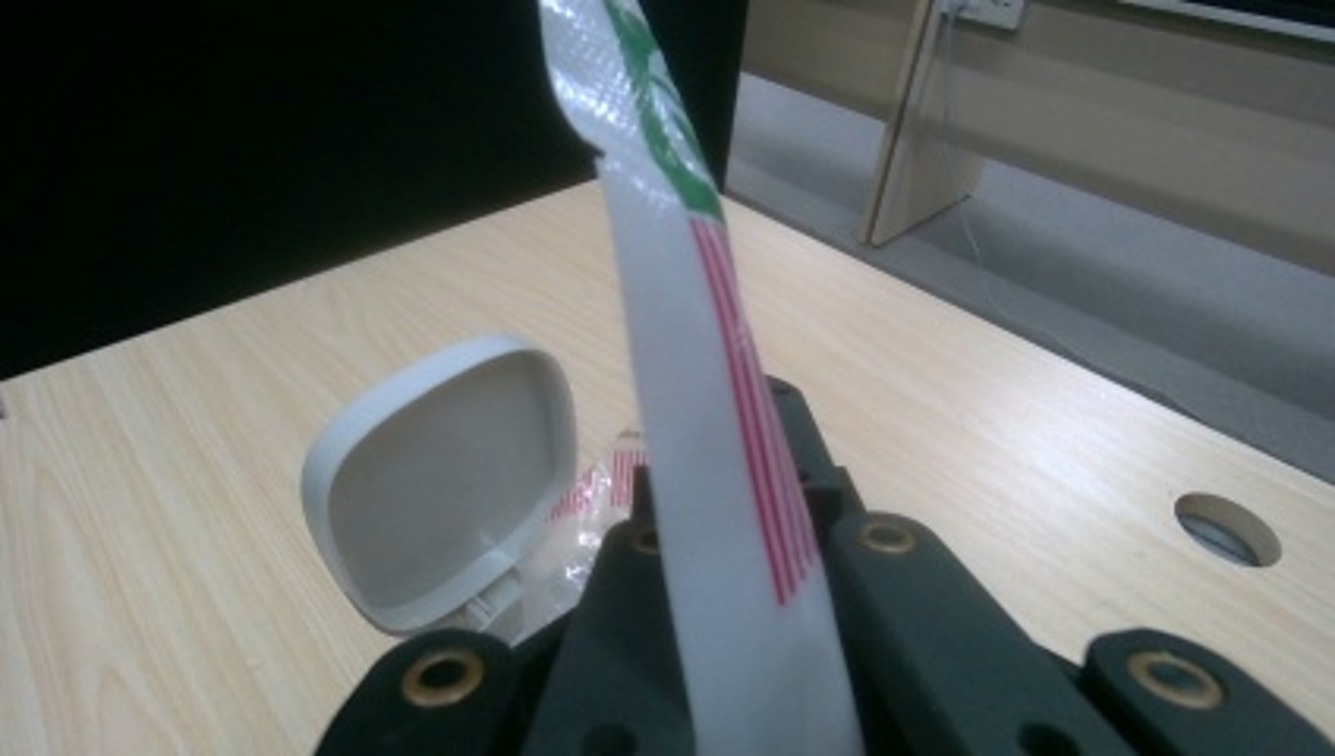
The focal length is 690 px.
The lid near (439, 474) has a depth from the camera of 17.4 cm.
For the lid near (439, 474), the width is 7.4 cm.
